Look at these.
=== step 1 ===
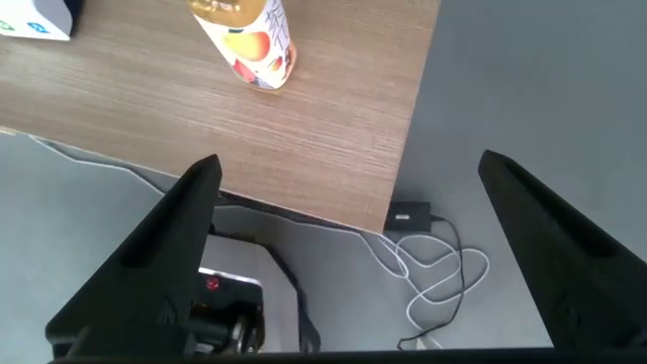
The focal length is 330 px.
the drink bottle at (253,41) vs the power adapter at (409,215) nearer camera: drink bottle
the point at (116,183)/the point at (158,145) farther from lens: point at (116,183)
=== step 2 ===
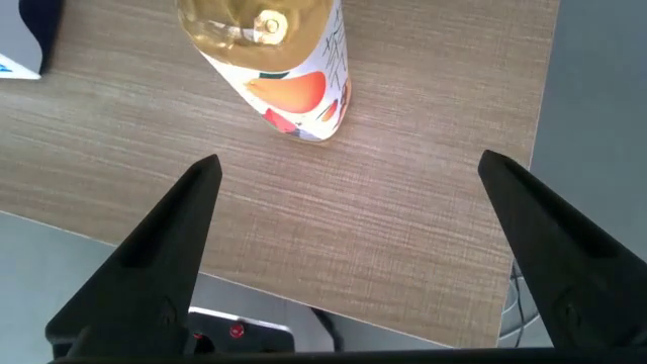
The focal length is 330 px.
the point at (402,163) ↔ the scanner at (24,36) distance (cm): 32.8
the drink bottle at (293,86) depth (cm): 15.0
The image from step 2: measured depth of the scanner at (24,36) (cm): 27.3
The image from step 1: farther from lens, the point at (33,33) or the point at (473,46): point at (473,46)
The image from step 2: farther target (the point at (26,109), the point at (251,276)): point at (26,109)
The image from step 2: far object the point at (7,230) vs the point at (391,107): point at (7,230)
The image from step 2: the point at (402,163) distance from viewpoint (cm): 24.7
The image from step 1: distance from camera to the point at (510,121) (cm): 108.2
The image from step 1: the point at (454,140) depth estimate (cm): 108.1
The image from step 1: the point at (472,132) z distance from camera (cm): 108.2
